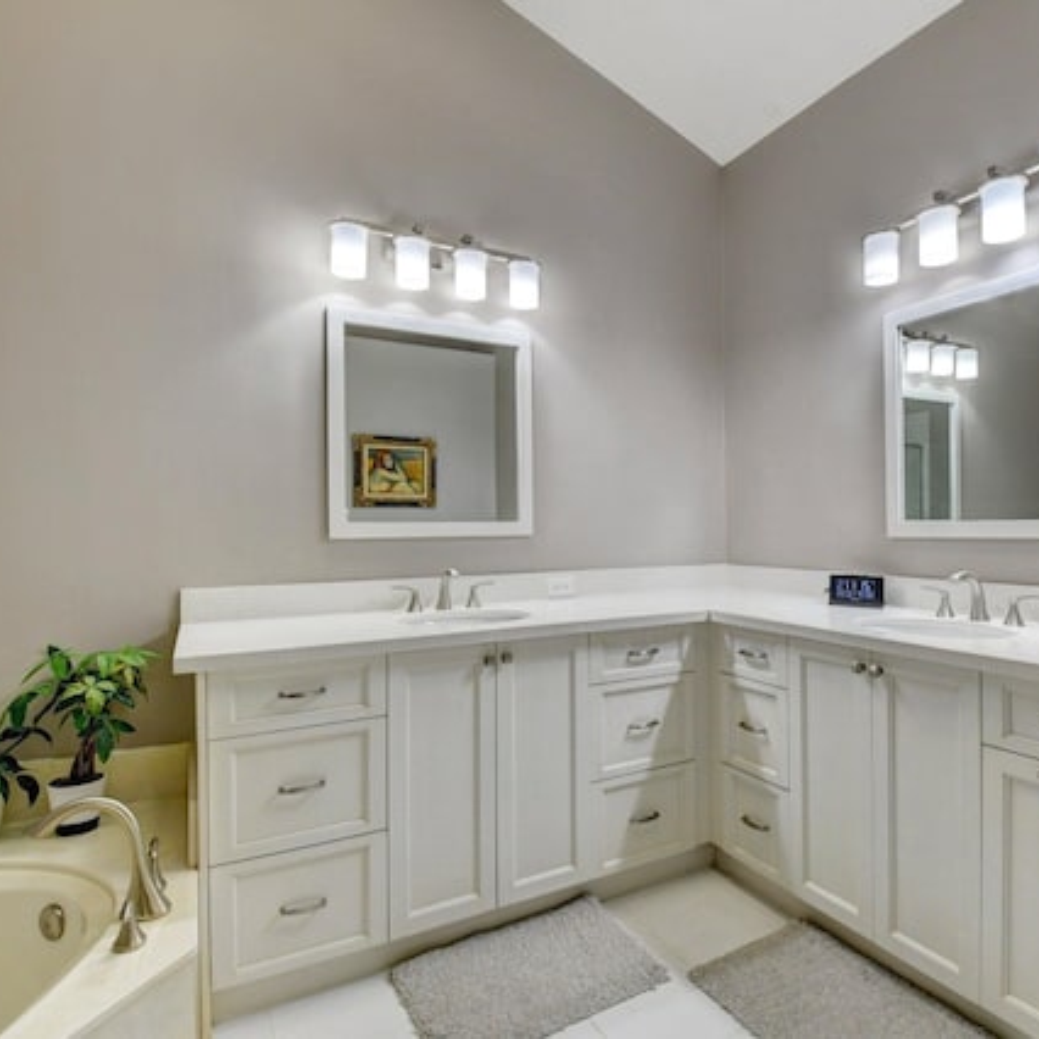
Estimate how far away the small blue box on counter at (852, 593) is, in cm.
234.8
